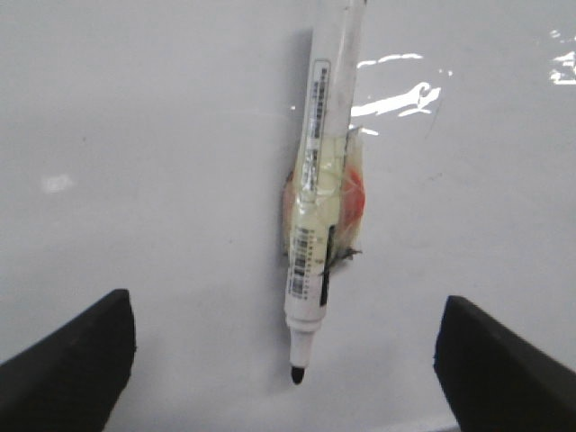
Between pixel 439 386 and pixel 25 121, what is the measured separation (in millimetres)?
187

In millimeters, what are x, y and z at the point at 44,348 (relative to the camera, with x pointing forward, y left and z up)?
(83, 45, -28)

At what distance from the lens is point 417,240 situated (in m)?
0.173

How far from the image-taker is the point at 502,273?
17.8cm

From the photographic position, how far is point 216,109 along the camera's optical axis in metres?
0.160

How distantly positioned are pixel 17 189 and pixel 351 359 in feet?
0.460

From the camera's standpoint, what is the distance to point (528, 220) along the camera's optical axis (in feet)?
0.576

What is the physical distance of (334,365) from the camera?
0.178 meters

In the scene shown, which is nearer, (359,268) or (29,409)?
(29,409)

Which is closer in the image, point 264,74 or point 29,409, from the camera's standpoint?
point 29,409

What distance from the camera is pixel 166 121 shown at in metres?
0.160

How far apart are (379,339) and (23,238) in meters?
0.139

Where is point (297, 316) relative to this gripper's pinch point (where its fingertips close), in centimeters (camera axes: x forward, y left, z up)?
(3.2, -0.3, -0.7)

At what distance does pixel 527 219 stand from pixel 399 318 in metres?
0.064

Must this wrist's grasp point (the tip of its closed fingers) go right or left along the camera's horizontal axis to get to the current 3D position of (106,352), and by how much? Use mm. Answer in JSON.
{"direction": "left", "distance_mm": 39}

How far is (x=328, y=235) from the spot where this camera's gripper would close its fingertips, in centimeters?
3.8

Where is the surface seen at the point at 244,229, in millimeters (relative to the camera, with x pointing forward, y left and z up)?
(167, 17, -12)

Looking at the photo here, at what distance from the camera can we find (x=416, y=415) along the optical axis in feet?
0.601

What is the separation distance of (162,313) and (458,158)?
0.127 meters

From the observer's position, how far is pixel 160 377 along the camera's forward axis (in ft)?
0.567

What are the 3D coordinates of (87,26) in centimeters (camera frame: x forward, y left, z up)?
(15.4, 6.9, 5.9)

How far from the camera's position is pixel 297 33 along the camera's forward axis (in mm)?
159

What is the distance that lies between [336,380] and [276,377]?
0.024 meters

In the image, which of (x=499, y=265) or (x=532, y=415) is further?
(x=499, y=265)

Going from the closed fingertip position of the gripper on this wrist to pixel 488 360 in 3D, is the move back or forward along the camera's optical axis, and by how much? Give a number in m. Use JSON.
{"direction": "back", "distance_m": 0.026}
